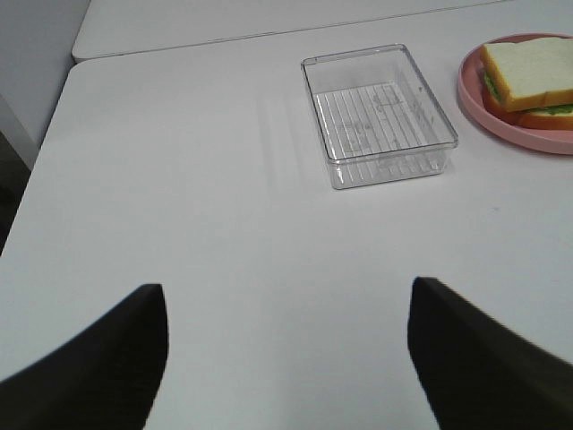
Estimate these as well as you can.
Which is farther from the spot the photo was taken from, the point at 434,26 or the point at 454,164? Format: JSON
Answer: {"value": "point at 434,26"}
Which is farther from the spot the photo was taken from, the point at 522,236 or the point at 506,62? Format: JSON
Answer: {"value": "point at 506,62"}
Which is farther from the spot the photo was taken from, the point at 311,329 or the point at 490,361? Format: JSON
Answer: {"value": "point at 311,329"}
Can you tell how far the point at 65,145 is from the camera (centimetres)? Format: JSON
Answer: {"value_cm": 55.8}
how far apart the point at 311,329 and the point at 65,145
Give it in centimetres. Format: JSON
Answer: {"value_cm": 39.1}
The point at 522,236 from the point at 454,164, distance (centimetres)? Format: JSON
Answer: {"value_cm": 10.6}
Distance between the point at 434,26 and the point at 506,62 please
Give it in centimetres. Format: JSON
Answer: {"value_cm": 19.2}
